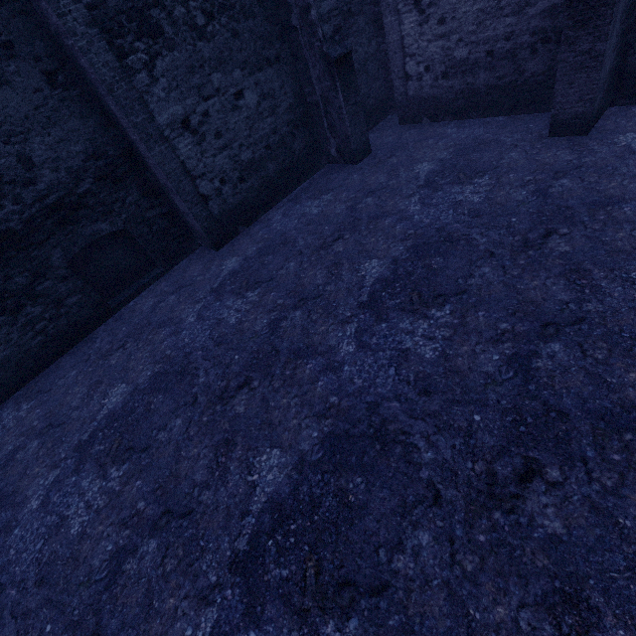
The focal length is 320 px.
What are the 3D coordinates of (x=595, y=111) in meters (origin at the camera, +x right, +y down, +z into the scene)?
(4.83, -3.59, 5.53)

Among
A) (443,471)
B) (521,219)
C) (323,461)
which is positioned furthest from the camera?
(521,219)

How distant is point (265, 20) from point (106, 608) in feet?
32.1

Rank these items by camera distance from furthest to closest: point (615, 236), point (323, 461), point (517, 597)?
point (615, 236), point (323, 461), point (517, 597)

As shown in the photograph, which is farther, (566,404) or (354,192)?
(354,192)

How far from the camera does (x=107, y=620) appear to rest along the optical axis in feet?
9.88

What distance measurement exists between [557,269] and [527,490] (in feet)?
8.96

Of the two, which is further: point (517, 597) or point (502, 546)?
point (502, 546)

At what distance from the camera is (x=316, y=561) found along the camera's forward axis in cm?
276

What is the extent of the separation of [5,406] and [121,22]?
720 centimetres

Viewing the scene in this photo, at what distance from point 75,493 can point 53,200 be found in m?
5.06

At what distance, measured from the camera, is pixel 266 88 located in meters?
7.13

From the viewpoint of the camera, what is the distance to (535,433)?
9.36 feet

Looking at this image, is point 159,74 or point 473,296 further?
point 159,74

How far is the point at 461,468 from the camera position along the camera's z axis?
9.39ft

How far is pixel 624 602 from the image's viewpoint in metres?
2.05

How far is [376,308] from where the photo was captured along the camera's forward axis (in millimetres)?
4559

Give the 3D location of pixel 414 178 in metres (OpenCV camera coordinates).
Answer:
(2.05, -2.96, 6.73)

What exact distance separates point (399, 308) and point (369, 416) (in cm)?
163

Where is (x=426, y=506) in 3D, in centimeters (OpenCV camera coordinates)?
(95, 164, 276)

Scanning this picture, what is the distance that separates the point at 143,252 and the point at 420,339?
266 inches

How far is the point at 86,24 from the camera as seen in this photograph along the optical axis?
4926mm

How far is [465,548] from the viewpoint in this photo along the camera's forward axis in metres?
2.49
